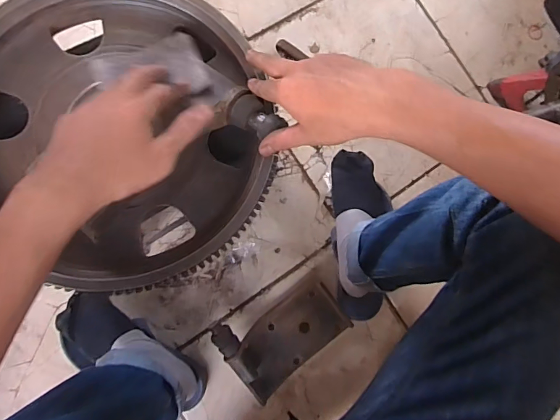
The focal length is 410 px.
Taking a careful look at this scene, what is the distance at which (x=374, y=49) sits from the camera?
2.613 ft

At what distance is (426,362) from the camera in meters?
0.429

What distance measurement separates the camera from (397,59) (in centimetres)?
79.8

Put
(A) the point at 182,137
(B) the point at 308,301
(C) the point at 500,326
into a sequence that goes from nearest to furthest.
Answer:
(A) the point at 182,137, (C) the point at 500,326, (B) the point at 308,301

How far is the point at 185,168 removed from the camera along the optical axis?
0.429 m

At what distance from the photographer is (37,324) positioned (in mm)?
689

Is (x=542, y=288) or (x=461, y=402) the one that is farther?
(x=461, y=402)

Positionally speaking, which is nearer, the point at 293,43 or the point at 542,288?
the point at 542,288

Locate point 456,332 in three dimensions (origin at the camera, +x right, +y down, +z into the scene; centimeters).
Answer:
(17.4, 11.9, 40.8)

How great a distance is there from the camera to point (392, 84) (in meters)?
0.294

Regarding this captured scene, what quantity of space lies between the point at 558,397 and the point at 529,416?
0.032 m

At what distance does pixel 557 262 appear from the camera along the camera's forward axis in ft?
1.066

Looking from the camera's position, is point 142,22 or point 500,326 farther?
point 142,22

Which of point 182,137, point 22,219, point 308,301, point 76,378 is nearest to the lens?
point 22,219

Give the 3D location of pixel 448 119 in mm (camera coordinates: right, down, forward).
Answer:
(118, -64, 278)

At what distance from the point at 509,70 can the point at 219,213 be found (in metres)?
0.750

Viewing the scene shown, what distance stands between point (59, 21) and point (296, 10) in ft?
1.607

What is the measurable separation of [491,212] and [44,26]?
1.561 ft

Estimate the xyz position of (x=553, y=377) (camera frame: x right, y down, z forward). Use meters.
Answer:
(0.245, 0.149, 0.373)

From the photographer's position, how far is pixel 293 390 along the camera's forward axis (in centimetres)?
73.1

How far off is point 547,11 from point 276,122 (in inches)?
32.17

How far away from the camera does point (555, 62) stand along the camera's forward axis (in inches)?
20.76

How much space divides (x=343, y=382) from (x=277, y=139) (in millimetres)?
543
